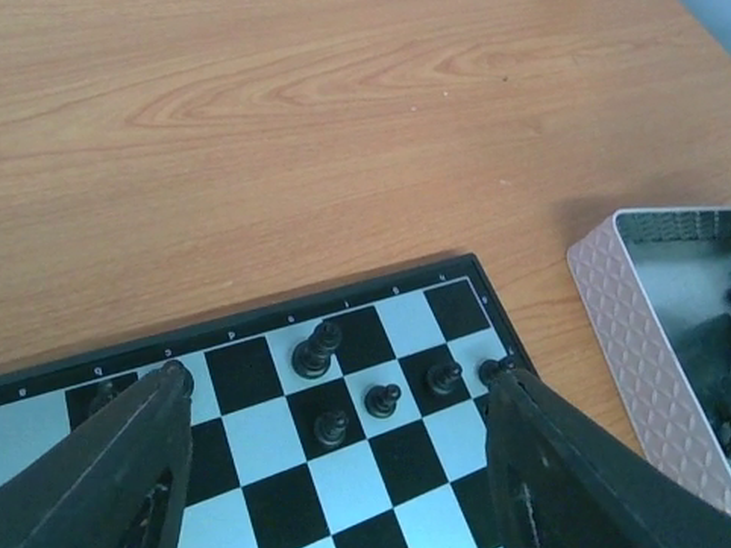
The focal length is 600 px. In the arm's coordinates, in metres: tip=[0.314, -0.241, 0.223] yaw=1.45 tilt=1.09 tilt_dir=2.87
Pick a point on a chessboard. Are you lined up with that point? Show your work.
Chessboard: pixel (392, 483)
Spot straight below the gripper: (213, 541)
Offset right in the image ≈ 0.079 m
Offset up in the image ≈ 0.026 m
Image right, in the arm's axes = (cos(yaw), sin(yaw)) = (cos(1.45), sin(1.45)) = (0.121, 0.993)
Image up, in the arm's axes = (-sin(yaw), cos(yaw)) = (-0.993, 0.121)
Move = offset right · image right + offset up · image up = 0.079 · (0.121, 0.993) + 0.026 · (-0.993, 0.121) = (-0.016, 0.082) m
Target = tip + move = (0.314, -0.241) + (-0.016, 0.082) = (0.298, -0.159) m
Length of the move = √((-0.016)² + 0.082²) = 0.084 m
Lined up (within 0.02 m)? 0.084 ≥ 0.02, so no
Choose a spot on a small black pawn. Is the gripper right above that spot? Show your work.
Small black pawn: pixel (382, 396)
Spot straight below the gripper: (213, 541)
Offset right in the image ≈ 0.071 m
Offset up in the image ≈ 0.061 m
Image right, in the arm's axes = (cos(yaw), sin(yaw)) = (cos(1.45), sin(1.45)) = (0.121, 0.993)
Image up, in the arm's axes = (-sin(yaw), cos(yaw)) = (-0.993, 0.121)
Move = offset right · image right + offset up · image up = 0.071 · (0.121, 0.993) + 0.061 · (-0.993, 0.121) = (-0.052, 0.078) m
Target = tip + move = (0.314, -0.241) + (-0.052, 0.078) = (0.262, -0.163) m
Length of the move = √((-0.052)² + 0.078²) = 0.094 m
Lined up (within 0.02 m)? 0.094 ≥ 0.02, so no
